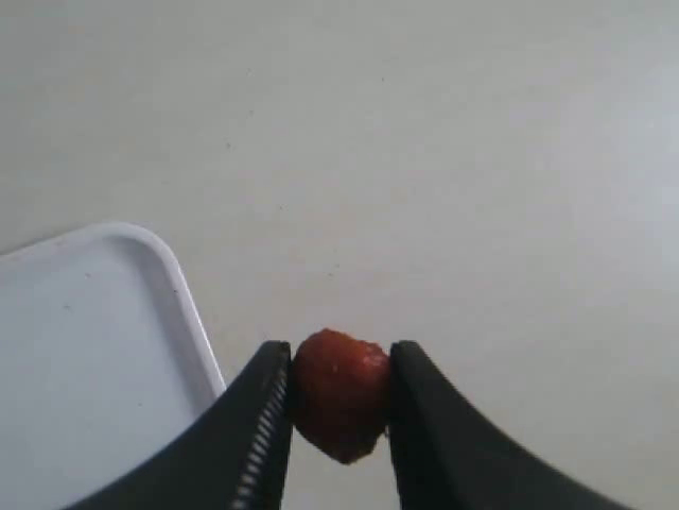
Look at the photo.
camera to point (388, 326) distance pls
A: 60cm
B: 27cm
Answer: B
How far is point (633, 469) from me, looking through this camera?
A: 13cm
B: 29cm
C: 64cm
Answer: B
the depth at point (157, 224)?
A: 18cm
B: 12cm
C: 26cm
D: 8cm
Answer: C
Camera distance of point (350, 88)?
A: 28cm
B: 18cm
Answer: A
